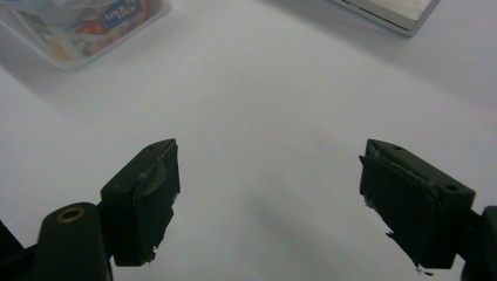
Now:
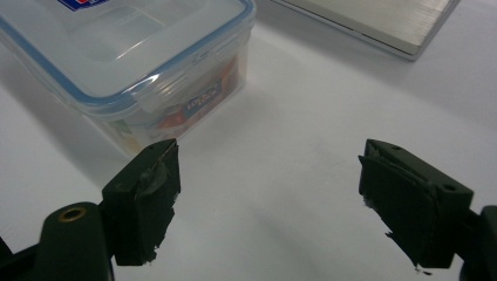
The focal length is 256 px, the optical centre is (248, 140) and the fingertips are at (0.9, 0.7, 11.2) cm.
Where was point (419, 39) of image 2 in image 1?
[417, 13]
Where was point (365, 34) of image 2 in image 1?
[363, 8]
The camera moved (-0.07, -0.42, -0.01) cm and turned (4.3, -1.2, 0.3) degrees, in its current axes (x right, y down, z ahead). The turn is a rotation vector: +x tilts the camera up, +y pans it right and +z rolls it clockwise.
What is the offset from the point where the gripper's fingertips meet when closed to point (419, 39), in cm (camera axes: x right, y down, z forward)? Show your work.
In image 1: (417, 13)
Lens distortion: small
Corrected for the turn = (417, 13) rotated by (-4.3, 1.2, -0.3) degrees = (418, 34)
Disparity in y = 34 - 39 = -5 px, too small to triangulate
Depth by eye ≈ 22.7 cm
Right of the camera ≈ 15.4 cm
Down from the camera ≈ -9.1 cm
From the fingertips = (right, down, depth) - fingertips = (15.4, -9.1, 22.7) - (0.9, 0.7, 11.2) = (14.5, -9.8, 11.5) cm
Is that point where the fingertips would close? no
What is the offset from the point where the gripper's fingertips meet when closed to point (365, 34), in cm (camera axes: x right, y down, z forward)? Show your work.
In image 1: (363, 8)
Lens distortion: small
Corrected for the turn = (363, 8) rotated by (-4.3, 1.2, -0.3) degrees = (365, 30)
Disparity in y = 30 - 34 = -4 px, too small to triangulate
Depth by eye ≈ 24.2 cm
Right of the camera ≈ 11.2 cm
Down from the camera ≈ -10.1 cm
From the fingertips = (right, down, depth) - fingertips = (11.2, -10.1, 24.2) - (0.9, 0.7, 11.2) = (10.3, -10.8, 13.0) cm
Is that point where the fingertips would close? no
